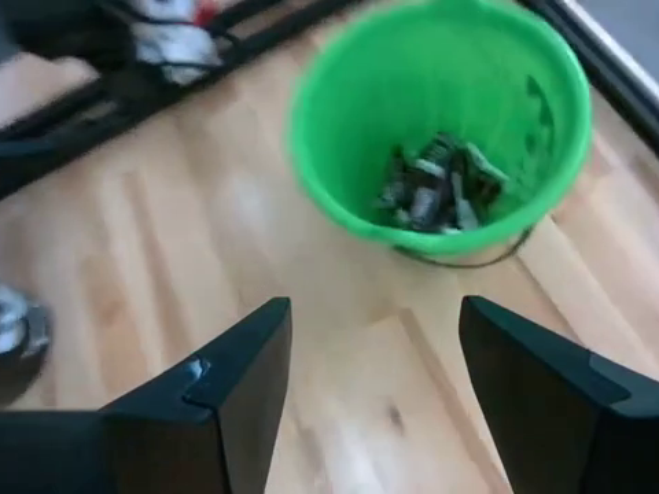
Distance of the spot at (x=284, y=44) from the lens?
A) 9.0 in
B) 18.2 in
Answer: B) 18.2 in
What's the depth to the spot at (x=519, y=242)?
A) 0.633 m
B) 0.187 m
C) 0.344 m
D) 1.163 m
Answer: C) 0.344 m
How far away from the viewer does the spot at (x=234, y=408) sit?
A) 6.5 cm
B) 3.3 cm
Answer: A) 6.5 cm
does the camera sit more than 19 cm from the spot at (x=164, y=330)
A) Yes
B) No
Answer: A) Yes
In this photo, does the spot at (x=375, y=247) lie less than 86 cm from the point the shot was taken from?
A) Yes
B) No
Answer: A) Yes
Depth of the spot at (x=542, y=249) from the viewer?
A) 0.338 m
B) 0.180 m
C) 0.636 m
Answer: A) 0.338 m
